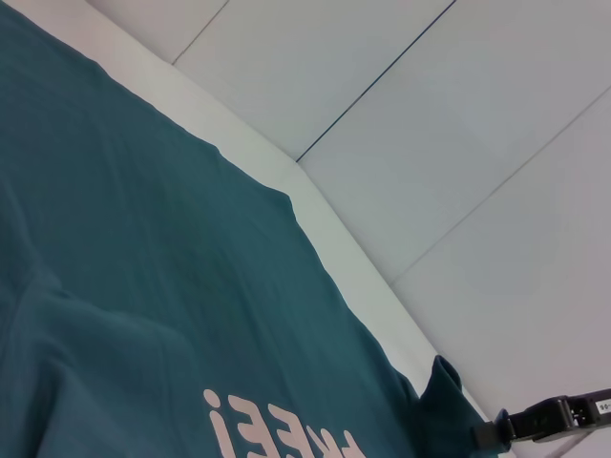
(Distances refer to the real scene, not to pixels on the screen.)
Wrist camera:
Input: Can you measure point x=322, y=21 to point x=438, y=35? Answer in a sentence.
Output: Taking depth into account, point x=322, y=21 and point x=438, y=35 are 0.253 meters apart.
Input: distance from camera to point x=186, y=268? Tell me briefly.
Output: The distance between the lens and point x=186, y=268 is 0.467 meters.
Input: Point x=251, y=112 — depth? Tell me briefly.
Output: The distance between the lens and point x=251, y=112 is 1.175 meters.
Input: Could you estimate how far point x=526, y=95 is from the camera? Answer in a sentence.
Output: From the look of it, point x=526, y=95 is 1.042 meters from the camera.
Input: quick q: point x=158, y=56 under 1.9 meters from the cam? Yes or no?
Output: Yes
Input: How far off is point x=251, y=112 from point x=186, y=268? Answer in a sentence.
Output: Measured in 3D, the distance from point x=186, y=268 to point x=251, y=112 is 0.759 meters.
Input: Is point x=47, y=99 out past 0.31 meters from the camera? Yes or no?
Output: Yes
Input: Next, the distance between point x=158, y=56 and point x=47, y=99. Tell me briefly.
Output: The estimated distance from point x=47, y=99 to point x=158, y=56 is 0.544 meters.
